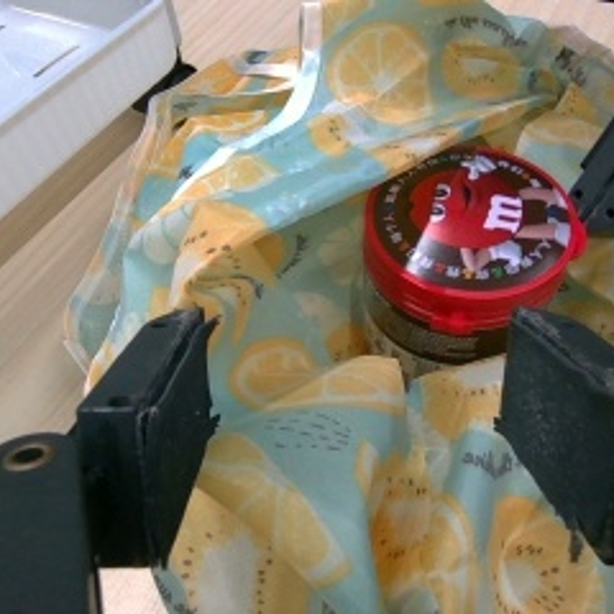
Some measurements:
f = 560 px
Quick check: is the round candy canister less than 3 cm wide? no
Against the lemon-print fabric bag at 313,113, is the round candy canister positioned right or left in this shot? right
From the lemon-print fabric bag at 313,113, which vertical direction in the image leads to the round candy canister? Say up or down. down
